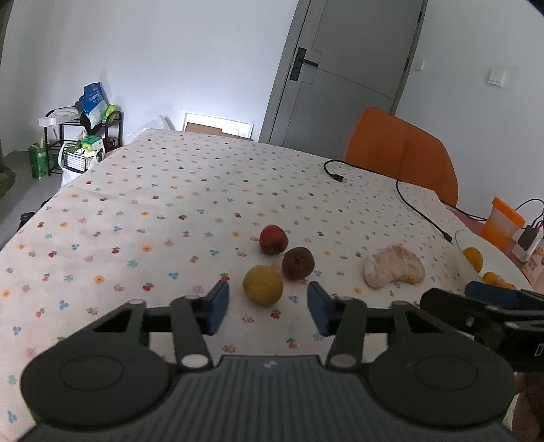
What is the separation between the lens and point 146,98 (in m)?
1.394

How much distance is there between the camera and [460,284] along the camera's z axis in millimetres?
253

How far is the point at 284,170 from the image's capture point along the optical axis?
0.392 m

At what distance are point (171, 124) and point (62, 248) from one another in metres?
1.619

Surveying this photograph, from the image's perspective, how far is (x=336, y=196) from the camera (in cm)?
35.9

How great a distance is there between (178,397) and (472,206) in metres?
1.269

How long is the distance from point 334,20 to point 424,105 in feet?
2.590

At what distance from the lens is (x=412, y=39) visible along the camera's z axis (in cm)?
121.5

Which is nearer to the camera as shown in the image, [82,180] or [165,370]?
[165,370]

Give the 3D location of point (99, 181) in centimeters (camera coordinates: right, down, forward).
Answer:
(-19.5, -5.3, 23.8)

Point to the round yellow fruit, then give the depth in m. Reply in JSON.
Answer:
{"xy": [262, 285], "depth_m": 0.161}

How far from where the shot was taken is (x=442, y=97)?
106.8 cm

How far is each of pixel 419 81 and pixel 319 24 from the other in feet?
2.436

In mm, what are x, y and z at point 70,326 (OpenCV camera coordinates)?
(-120, 59, 108)

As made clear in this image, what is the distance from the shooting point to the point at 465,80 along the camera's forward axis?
34.16 inches

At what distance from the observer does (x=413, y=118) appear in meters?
1.344

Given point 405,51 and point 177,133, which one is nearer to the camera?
point 177,133

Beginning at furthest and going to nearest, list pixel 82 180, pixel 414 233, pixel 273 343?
pixel 414 233 → pixel 82 180 → pixel 273 343
